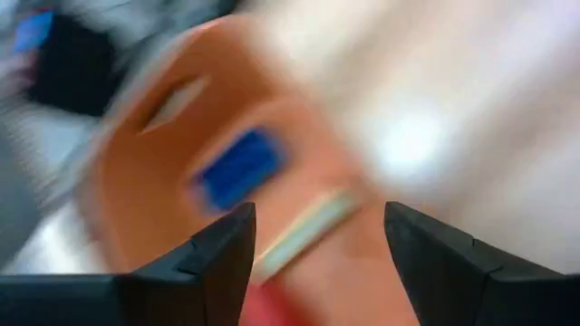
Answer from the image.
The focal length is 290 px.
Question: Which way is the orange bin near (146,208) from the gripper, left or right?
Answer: left

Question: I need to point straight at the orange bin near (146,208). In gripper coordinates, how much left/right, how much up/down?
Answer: 112 mm left, 42 mm down

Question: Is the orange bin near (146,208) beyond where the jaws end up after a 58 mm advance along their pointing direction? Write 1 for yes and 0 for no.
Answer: 1

